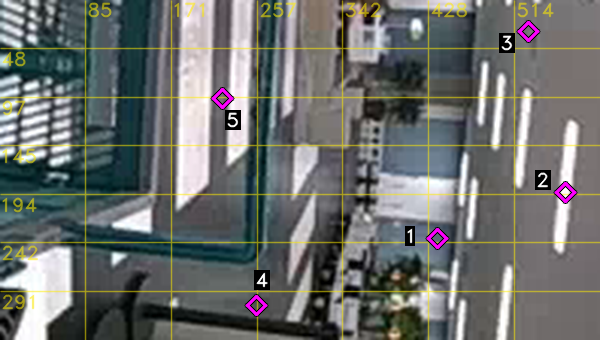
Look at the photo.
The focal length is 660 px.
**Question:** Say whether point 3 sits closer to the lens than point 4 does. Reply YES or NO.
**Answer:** NO

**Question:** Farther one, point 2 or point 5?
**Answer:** point 2

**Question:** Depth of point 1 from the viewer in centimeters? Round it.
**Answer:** 1192

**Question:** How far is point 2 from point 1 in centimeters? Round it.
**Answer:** 572

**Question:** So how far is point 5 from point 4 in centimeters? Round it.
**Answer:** 224

